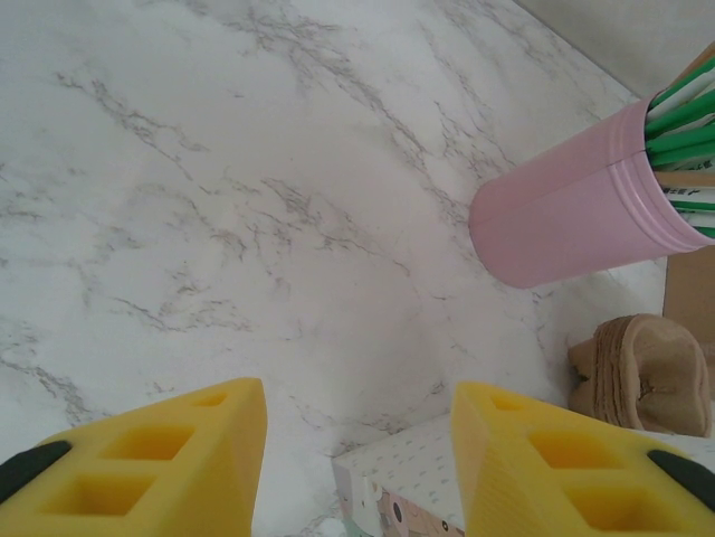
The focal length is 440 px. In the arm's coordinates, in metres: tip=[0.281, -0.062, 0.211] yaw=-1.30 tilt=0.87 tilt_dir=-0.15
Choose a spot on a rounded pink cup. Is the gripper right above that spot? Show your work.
Rounded pink cup: pixel (584, 209)
Going straight down, the gripper lands at: (219, 389)
Offset right in the image ≈ 0.204 m
Offset up in the image ≈ 0.118 m
Image right, in the arm's axes = (cos(yaw), sin(yaw)) = (cos(-1.30), sin(-1.30)) = (0.267, -0.964)
Image up, in the arm's axes = (-sin(yaw), cos(yaw)) = (0.964, 0.267)
Move = offset right × image right + offset up × image up = 0.204 × (0.267, -0.964) + 0.118 × (0.964, 0.267) = (0.168, -0.165) m
Target = tip + move = (0.281, -0.062) + (0.168, -0.165) = (0.449, -0.227) m
Length of the move = √(0.168² + (-0.165)²) = 0.235 m
Lined up (within 0.02 m)? 0.235 ≥ 0.02, so no
